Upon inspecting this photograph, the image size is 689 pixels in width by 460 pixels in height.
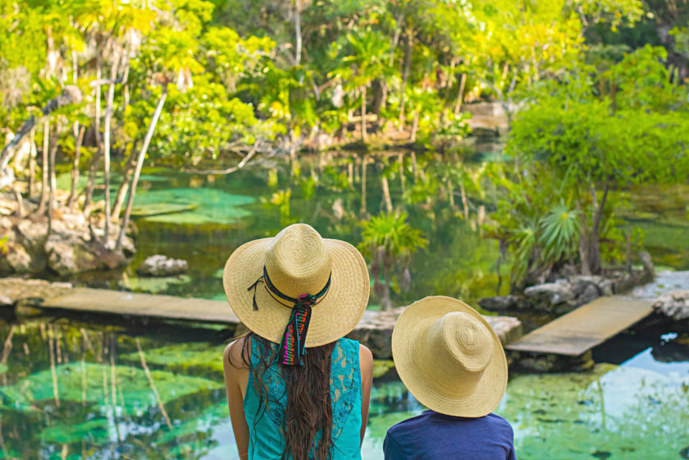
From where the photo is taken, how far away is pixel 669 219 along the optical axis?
14.0 meters

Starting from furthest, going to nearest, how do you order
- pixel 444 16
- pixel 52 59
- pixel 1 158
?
pixel 444 16 > pixel 52 59 > pixel 1 158

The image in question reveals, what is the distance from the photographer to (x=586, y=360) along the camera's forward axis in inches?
250

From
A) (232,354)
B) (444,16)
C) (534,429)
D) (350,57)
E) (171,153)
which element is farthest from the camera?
(350,57)

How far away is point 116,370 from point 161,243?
5969 millimetres

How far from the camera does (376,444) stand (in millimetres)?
5047

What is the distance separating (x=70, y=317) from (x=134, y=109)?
5.07 m

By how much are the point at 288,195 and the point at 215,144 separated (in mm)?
4878

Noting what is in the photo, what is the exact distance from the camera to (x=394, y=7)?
26625mm

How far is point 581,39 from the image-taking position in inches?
656

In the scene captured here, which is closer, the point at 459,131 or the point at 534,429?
the point at 534,429

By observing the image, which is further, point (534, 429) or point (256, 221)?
point (256, 221)

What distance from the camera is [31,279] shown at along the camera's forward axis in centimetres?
978

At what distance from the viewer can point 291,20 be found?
86.2ft

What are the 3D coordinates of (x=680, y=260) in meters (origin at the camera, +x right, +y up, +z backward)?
(4.95, -0.45, -10.48)

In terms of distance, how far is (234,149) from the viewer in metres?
14.6

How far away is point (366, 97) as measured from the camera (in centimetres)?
2920

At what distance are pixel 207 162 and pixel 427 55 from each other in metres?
10.1

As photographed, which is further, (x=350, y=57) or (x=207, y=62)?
(x=350, y=57)

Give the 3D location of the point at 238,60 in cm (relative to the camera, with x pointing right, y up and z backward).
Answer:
(-188, 299, -1257)

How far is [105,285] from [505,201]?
18.1 feet

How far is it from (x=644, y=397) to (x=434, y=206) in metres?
10.6

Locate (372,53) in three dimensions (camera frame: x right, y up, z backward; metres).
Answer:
(0.98, 6.11, -24.70)
